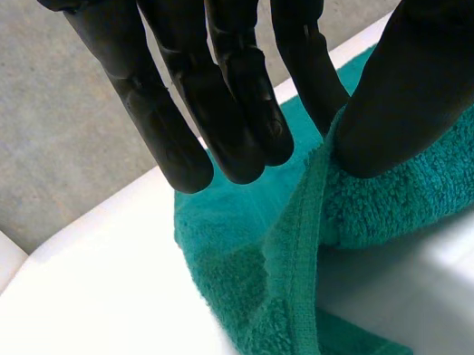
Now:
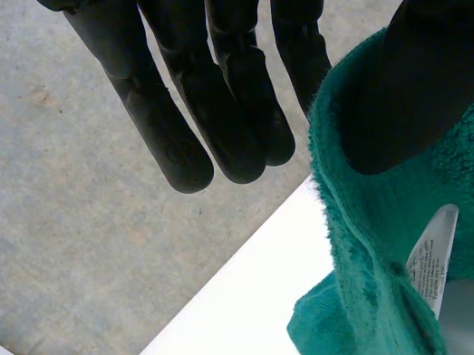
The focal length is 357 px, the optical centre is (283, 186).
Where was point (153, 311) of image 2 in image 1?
[104, 175]
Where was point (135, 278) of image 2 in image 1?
[90, 135]
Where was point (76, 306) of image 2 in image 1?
[20, 149]
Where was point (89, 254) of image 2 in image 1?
[41, 97]
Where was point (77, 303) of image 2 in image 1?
[22, 147]
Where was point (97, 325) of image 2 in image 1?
[41, 175]
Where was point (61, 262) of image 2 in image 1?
[7, 97]
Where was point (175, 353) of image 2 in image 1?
[118, 214]
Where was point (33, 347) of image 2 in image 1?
out of view
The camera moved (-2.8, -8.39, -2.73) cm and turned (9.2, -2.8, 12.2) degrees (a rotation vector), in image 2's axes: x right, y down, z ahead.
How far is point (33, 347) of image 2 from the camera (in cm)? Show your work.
In image 1: out of view, so can't triangulate
Estimated depth ~ 56.9 cm
